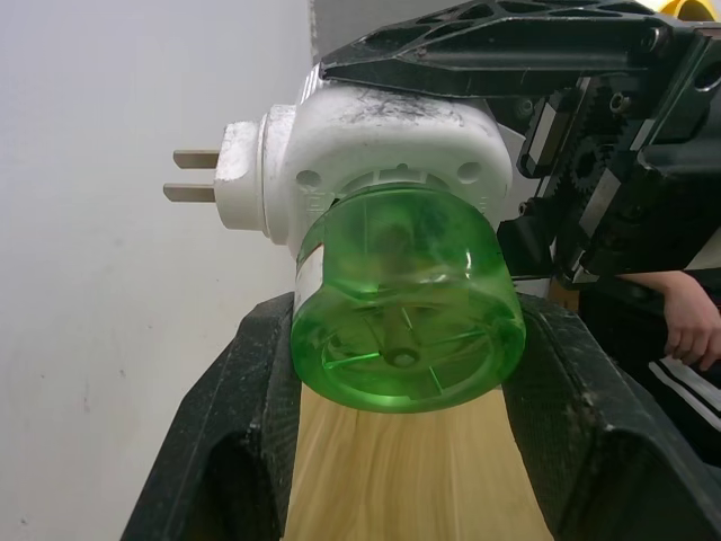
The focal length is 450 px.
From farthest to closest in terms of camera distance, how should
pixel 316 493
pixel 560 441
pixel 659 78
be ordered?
1. pixel 316 493
2. pixel 659 78
3. pixel 560 441

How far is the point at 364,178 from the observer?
0.294ft

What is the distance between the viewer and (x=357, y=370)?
0.080 metres

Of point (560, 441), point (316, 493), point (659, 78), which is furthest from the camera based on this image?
point (316, 493)

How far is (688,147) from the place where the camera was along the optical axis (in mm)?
93

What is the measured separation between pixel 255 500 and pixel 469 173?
0.070 meters

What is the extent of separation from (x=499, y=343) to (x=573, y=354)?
1.1 centimetres

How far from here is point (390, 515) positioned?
1.149ft

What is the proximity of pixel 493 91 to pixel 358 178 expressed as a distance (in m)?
0.032

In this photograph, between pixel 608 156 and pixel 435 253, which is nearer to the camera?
pixel 435 253

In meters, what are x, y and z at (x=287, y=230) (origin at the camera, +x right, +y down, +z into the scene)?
(-0.016, -0.009, 0.100)

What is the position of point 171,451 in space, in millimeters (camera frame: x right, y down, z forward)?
(-25, 24, 58)

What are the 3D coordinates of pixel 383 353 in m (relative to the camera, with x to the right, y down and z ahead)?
(0.004, 0.015, 0.077)

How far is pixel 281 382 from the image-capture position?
2.77 inches

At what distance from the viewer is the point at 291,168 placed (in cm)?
8.9

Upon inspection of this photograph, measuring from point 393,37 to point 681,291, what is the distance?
0.865 meters

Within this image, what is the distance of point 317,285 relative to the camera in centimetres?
7.4

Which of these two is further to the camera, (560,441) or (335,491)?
(335,491)

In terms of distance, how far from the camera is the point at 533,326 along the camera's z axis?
7.6cm

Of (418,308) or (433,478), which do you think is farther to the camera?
(433,478)

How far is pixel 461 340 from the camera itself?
0.074 m
